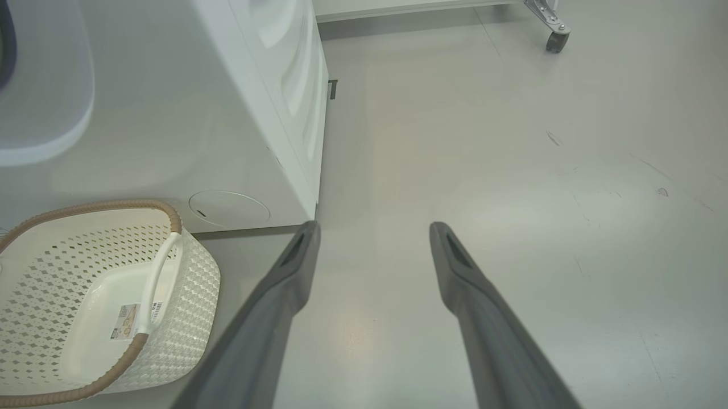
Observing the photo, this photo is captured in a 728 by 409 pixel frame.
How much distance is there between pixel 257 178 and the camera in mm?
335

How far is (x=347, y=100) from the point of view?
63.9cm

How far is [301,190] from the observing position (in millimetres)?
384

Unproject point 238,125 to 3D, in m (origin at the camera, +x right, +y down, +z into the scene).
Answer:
(-0.119, -0.076, 0.266)

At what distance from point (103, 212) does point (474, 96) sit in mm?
684

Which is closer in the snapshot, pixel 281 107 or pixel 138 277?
pixel 281 107

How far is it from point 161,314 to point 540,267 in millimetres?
473

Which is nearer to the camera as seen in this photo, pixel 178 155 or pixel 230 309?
pixel 178 155

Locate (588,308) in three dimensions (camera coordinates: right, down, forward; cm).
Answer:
(29.7, 13.6, 35.3)

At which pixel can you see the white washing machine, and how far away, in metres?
(171, 113), 0.250 metres

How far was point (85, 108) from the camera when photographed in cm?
24.7

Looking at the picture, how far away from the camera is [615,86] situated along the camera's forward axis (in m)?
0.579

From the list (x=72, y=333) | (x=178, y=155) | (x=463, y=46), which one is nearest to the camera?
(x=178, y=155)

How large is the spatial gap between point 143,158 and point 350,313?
310mm

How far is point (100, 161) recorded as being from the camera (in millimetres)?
296

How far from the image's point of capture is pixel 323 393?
332 mm

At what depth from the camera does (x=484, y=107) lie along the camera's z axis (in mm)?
581

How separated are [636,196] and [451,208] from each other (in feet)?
0.985
